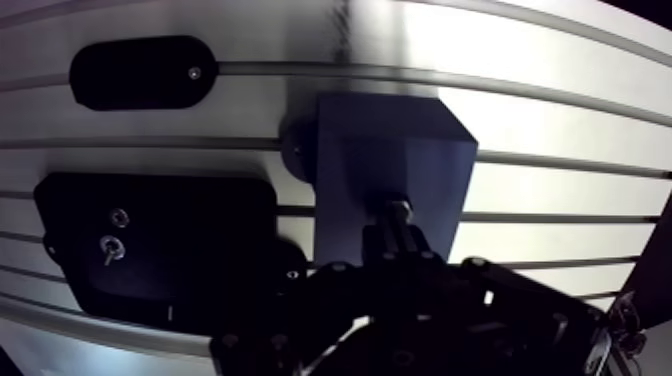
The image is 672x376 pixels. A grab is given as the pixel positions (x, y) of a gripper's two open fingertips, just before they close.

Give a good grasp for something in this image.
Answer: [[136, 23], [146, 122]]

